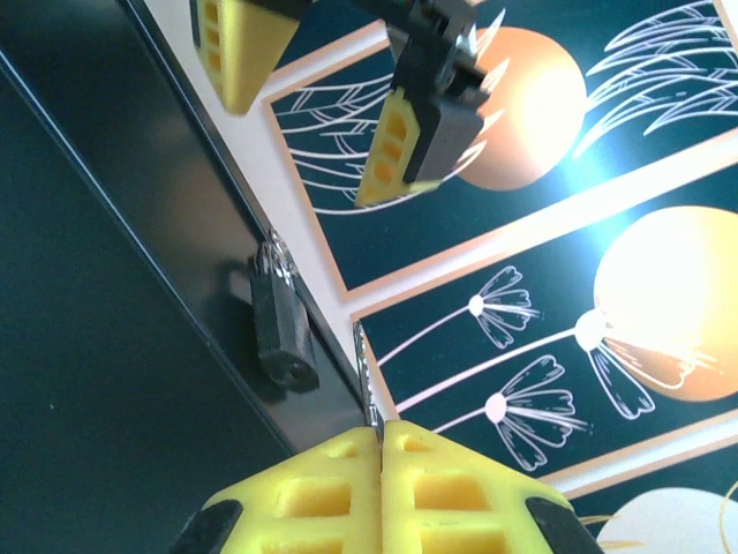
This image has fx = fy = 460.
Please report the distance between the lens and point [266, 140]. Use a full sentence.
The distance between the lens and point [266, 140] is 68 cm.
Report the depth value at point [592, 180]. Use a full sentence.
The camera depth at point [592, 180] is 63 cm.
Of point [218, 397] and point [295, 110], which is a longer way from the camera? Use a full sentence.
Depth comparison of point [218, 397] and point [295, 110]: the farther is point [295, 110].
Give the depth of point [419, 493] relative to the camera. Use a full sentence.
From the viewpoint of this photo, point [419, 493] is 7 cm away.
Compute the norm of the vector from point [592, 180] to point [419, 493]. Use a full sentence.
The real-world distance between point [592, 180] and point [419, 493] is approximately 66 cm.
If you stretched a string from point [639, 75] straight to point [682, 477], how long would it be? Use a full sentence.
Point [639, 75] and point [682, 477] are 55 cm apart.
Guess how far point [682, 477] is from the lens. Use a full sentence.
The camera is separated from point [682, 477] by 62 cm.
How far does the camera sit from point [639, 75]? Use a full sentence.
The image puts point [639, 75] at a depth of 62 cm.
